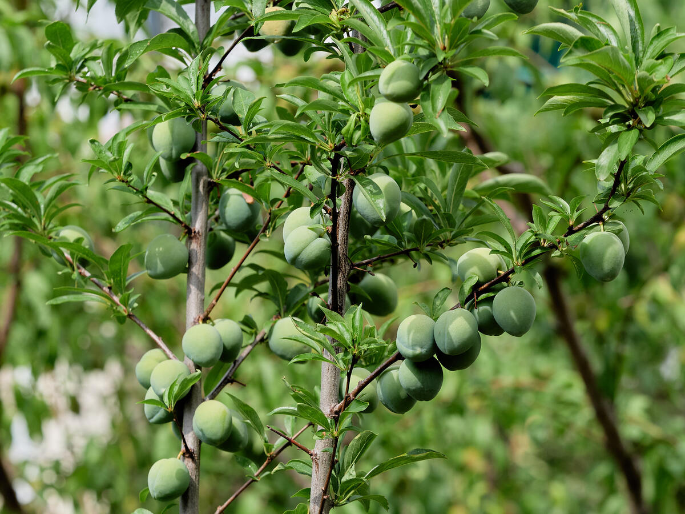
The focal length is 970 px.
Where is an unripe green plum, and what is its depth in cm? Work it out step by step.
Pixel: (387, 196)
Endpoints: (363, 218), (395, 181)
Size in pixels = √((395 - 363)² + (218 - 181)²) = 49 px
True size ≈ 3.5 cm
Depth = focal length · true size / size in pixels = 970 · 3.5 / 49 = 69.3 cm
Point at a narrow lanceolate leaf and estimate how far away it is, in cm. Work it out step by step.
Pixel: (404, 460)
Endpoints: (364, 475), (443, 453)
Size in pixels = √((443 - 364)² + (475 - 453)²) = 82 px
True size ≈ 6.0 cm
Depth = focal length · true size / size in pixels = 970 · 6.0 / 82 = 71.0 cm
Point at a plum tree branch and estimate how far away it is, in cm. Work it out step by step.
Pixel: (122, 306)
Endpoints: (63, 253), (177, 360)
Size in pixels = √((177 - 63)² + (360 - 253)²) = 156 px
True size ≈ 13.2 cm
Depth = focal length · true size / size in pixels = 970 · 13.2 / 156 = 82.1 cm
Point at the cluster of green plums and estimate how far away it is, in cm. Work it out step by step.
Pixel: (205, 414)
Endpoints: (174, 497), (205, 323)
Size in pixels = √((205 - 174)² + (497 - 323)²) = 177 px
True size ≈ 14.0 cm
Depth = focal length · true size / size in pixels = 970 · 14.0 / 177 = 76.7 cm
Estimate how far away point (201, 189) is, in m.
0.82
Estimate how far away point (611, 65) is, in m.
0.62
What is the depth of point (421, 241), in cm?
77.5
